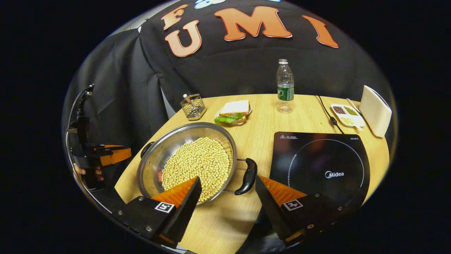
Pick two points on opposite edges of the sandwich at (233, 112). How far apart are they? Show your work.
Physical size ≈ 10.8 cm
Opposite edges: (218, 114), (249, 110)
Size in the image = √((249 − 218)² + (114 − 110)²) = 31 px
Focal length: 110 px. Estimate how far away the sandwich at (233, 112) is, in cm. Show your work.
Depth = focal length × physical size ÷ size in the image = 110 × 10.8 ÷ 31 = 38.3 cm
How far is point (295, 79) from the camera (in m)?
0.427
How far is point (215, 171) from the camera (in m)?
0.234
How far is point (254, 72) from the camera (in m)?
0.491
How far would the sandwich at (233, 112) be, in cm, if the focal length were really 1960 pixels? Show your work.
Depth = focal length × physical size ÷ size in the image = 1960 × 10.8 ÷ 31 = 682.8 cm
